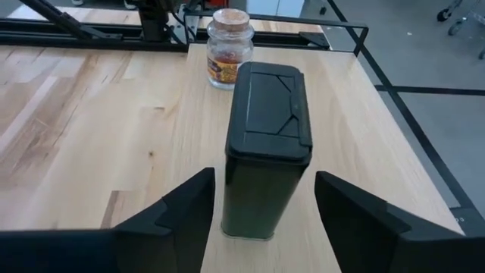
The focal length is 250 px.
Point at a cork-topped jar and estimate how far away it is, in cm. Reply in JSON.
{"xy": [229, 46], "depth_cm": 20.3}
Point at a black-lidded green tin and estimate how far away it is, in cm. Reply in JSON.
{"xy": [264, 144], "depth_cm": 8.7}
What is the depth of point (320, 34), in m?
0.587
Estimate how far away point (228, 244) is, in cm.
14.3
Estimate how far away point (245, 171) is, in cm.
9.0
